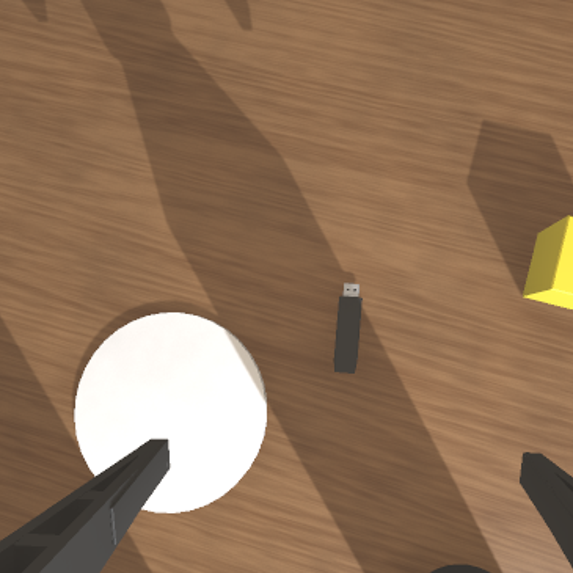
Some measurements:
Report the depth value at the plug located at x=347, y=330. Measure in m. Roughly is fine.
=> From where the picture was taken, the plug located at x=347, y=330 is about 0.22 m away.
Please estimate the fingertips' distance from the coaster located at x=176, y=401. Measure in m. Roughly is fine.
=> From the fingertips, the distance to the coaster located at x=176, y=401 comes to 0.14 m.
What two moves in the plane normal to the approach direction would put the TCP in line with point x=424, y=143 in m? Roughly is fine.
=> The horizontal and vertical correction to target point x=424, y=143 is 0.04 m right and 0.10 m up.
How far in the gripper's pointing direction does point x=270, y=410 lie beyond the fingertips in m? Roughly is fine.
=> To be level with point x=270, y=410, the gripper must still advance 0.11 m.
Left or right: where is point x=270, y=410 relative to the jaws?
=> Relative to the gripper, point x=270, y=410 is on the left.
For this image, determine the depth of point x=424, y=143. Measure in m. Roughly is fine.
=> Seen from the camera, point x=424, y=143 lies at a depth of 0.23 m.
